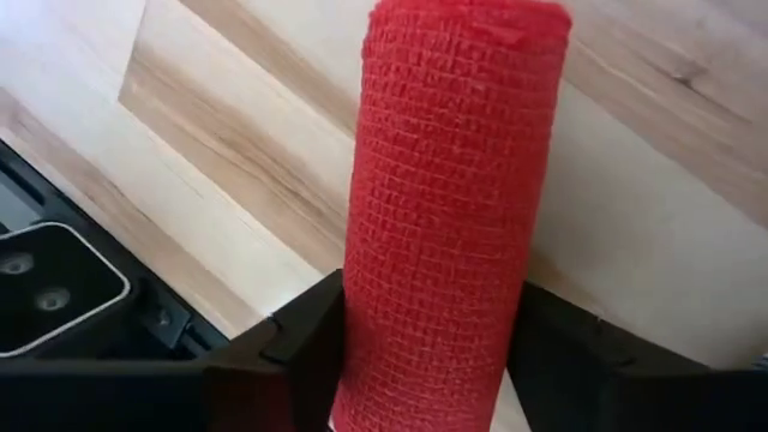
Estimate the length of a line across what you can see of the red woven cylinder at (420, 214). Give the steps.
True span: about 3.8 cm
Edge pixels: (350, 208), (534, 224)
Span in the image = sqrt((534 - 350)^2 + (224 - 208)^2) = 185 px
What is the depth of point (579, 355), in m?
0.064
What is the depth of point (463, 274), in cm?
7.4
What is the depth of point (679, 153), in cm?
8.4
